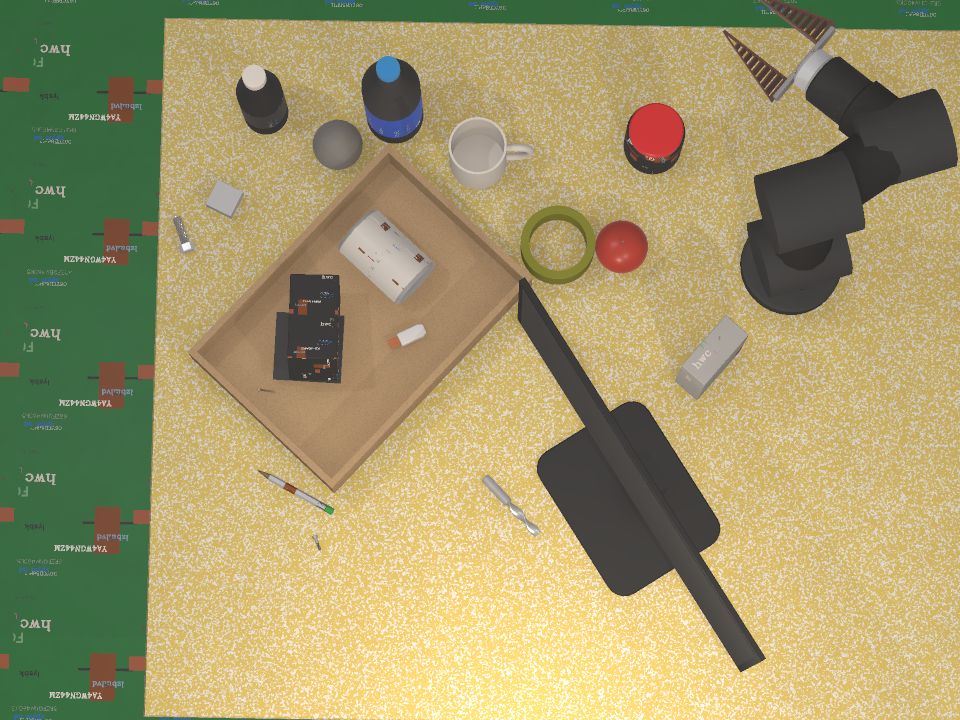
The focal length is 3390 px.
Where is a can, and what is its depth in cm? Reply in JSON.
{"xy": [386, 256], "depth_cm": 443.9}
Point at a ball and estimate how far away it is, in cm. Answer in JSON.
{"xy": [337, 144], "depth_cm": 446.9}
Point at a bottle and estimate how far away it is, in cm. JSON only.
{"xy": [392, 100], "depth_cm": 432.3}
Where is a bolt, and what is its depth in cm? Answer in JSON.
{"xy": [183, 236], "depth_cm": 450.7}
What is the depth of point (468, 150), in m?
4.530
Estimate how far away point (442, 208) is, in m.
4.496
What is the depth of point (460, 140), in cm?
452.6
